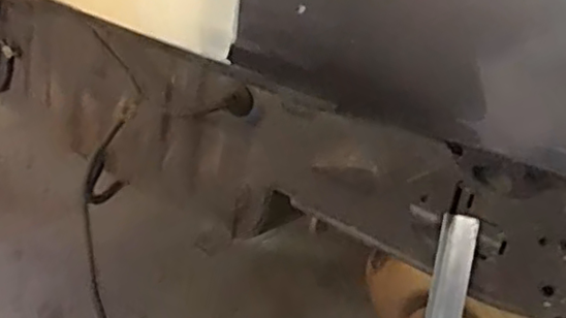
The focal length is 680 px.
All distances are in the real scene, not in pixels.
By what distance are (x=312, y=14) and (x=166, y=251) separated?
0.92m

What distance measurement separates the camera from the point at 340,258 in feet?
4.22

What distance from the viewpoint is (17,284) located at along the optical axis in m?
1.14

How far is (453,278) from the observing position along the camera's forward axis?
0.56 metres

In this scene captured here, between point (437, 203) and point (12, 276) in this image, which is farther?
point (12, 276)

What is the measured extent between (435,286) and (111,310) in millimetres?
714

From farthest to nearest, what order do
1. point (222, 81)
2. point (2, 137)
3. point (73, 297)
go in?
1. point (2, 137)
2. point (73, 297)
3. point (222, 81)

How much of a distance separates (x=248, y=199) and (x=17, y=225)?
0.75 metres

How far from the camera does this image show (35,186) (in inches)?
54.88

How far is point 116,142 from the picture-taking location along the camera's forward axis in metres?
0.83

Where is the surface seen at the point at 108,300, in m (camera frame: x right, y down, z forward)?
(-0.289, 0.235, 1.156)

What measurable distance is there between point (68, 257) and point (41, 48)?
52.0cm

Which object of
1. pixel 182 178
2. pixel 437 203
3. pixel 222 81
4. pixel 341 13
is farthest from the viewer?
pixel 182 178

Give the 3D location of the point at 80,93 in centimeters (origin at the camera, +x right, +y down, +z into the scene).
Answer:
(-23.8, -7.7, 80.1)

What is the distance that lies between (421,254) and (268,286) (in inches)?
26.39

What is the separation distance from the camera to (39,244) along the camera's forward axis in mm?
1238

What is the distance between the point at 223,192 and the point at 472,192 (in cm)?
26.5

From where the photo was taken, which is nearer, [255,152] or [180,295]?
[255,152]

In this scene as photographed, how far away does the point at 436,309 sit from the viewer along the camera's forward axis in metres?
0.57

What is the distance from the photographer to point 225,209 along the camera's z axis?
709mm

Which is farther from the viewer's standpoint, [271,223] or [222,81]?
[271,223]

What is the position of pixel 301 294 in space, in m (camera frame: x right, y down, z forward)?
(0.032, 0.236, 1.209)

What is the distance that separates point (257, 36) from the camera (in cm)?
42.5
